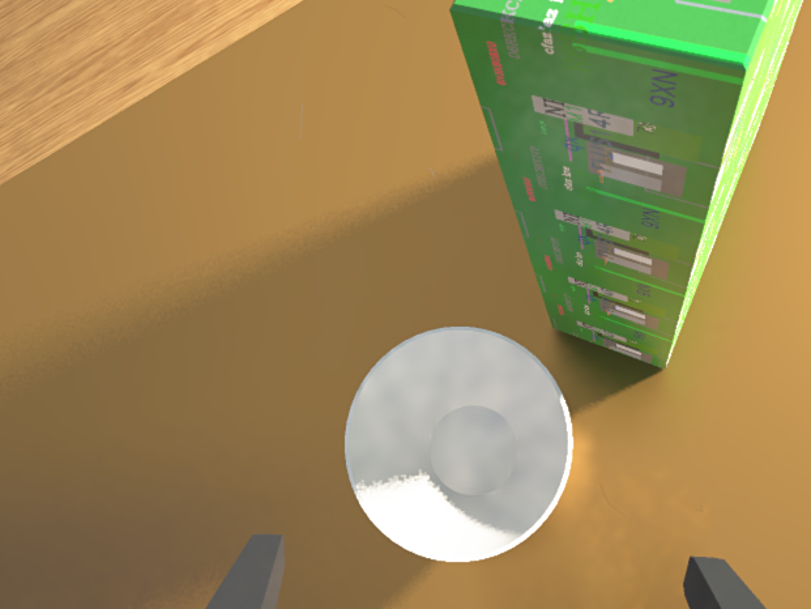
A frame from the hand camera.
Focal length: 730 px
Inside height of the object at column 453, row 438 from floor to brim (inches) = 1.5
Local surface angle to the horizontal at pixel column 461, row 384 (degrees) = 56
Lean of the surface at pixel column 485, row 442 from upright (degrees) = 90
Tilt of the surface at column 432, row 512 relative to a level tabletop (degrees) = 57
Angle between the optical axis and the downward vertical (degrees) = 23
